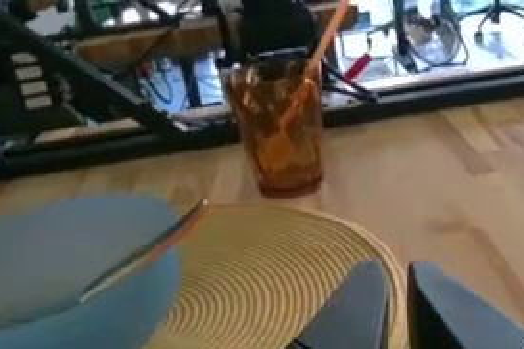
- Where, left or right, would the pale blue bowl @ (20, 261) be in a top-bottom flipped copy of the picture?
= left
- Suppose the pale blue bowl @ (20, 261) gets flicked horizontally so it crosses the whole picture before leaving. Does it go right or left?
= right
